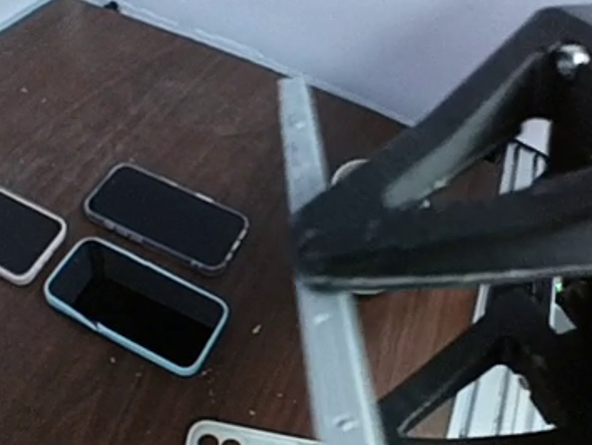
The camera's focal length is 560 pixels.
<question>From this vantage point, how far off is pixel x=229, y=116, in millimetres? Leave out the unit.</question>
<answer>656</answer>
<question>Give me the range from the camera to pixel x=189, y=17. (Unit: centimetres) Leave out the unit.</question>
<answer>80.8</answer>
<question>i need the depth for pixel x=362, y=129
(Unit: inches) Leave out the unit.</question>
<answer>27.2</answer>
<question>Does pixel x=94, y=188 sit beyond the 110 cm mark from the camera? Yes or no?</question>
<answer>no</answer>
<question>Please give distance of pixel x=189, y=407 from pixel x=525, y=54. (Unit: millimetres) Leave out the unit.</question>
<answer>384</answer>
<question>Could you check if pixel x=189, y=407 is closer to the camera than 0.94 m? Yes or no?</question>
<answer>yes</answer>
